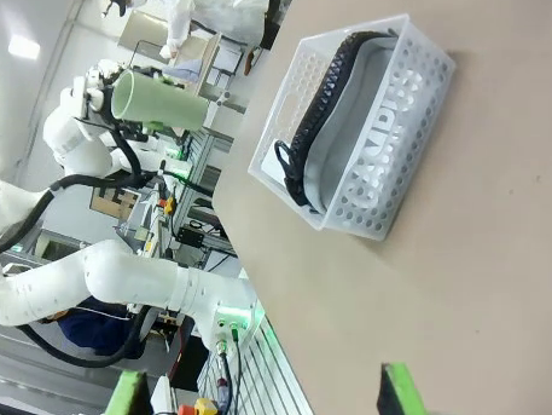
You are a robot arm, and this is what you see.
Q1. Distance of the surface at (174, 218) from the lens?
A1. roughly 224.0 cm

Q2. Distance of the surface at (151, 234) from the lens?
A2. roughly 250.8 cm

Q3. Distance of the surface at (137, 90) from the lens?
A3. roughly 69.7 cm

